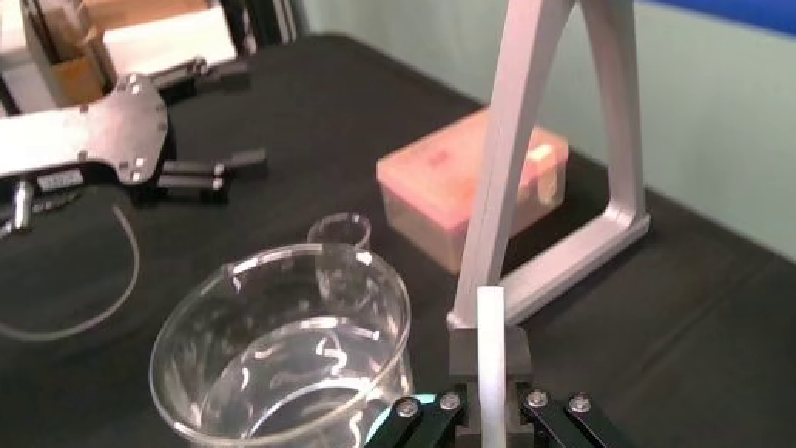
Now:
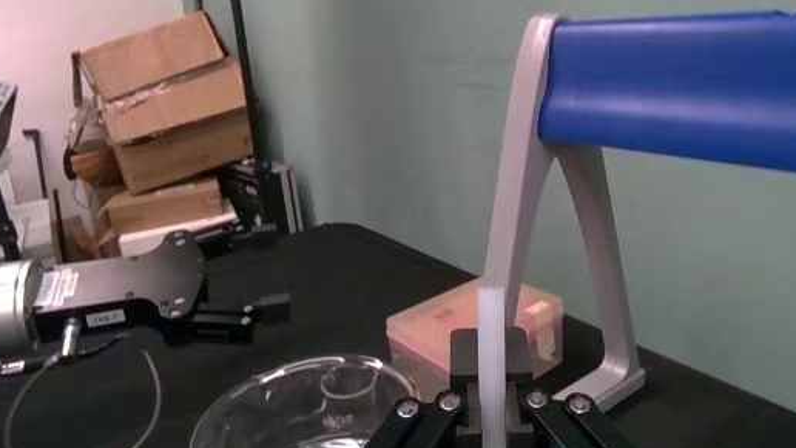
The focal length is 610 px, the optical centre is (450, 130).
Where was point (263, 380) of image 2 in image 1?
[233, 271]
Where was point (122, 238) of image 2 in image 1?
[106, 36]
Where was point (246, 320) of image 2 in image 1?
[217, 183]
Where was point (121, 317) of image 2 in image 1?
[78, 178]
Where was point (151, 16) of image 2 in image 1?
out of view
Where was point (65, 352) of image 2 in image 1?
[18, 224]
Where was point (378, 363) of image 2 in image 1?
[367, 256]
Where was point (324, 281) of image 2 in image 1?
[312, 104]
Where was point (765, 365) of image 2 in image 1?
[762, 187]
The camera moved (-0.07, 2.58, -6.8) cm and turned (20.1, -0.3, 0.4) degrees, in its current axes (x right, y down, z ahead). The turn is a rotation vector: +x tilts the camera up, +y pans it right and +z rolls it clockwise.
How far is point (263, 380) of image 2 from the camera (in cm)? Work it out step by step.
In image 1: (233, 271)
Lens distortion: small
Without the rotation = (233, 271) rotated by (-20.1, 0.3, -0.4) degrees = (203, 529)
Disparity in y = 529 − 380 = 149 px
Pixels from centre = 529 − 130 = 399 px
Depth = (focal length × move down − pixels from centre × move ahead) ÷ disparity = (610 × 2.58 − 399 × (-6.8)) ÷ 149 = (1573.8 − (-2713.2)) ÷ 149 = 4287 ÷ 149 = 28.8 cm
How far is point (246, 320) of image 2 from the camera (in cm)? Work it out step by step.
In image 1: (217, 183)
Lens distortion: small
Without the rotation = (217, 183) rotated by (-20.1, 0.3, -0.4) degrees = (199, 417)
Disparity in y = 417 − 320 = 97 px
Pixels from centre = 417 − 130 = 287 px
Depth = (focal length × move down − pixels from centre × move ahead) ÷ disparity = (610 × 2.58 − 287 × (-6.8)) ÷ 97 = (1573.8 − (-1951.6)) ÷ 97 = 3525.4 ÷ 97 = 36.3 cm
